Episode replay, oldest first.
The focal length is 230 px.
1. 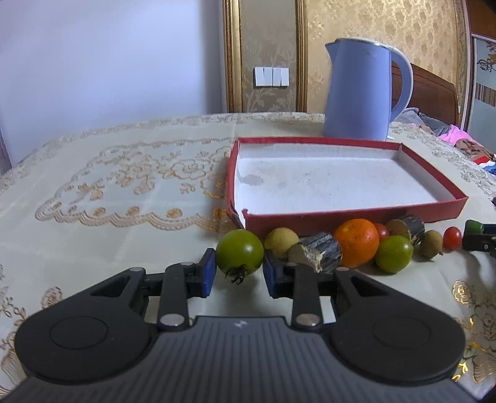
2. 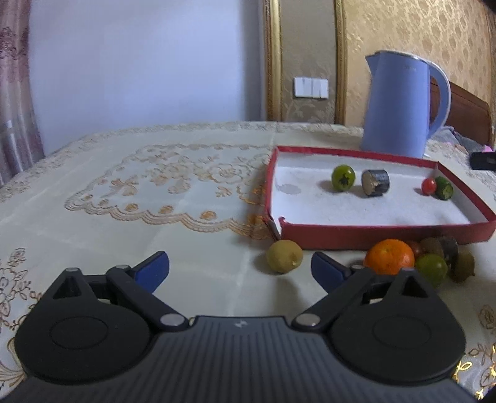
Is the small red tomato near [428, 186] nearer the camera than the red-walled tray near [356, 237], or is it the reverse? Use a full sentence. For the small red tomato near [428, 186] versus the red-walled tray near [356, 237], closer to the camera is the red-walled tray.
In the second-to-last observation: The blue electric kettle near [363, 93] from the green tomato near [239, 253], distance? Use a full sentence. Going straight from the blue electric kettle near [363, 93] to the green tomato near [239, 253] covers 411 mm.
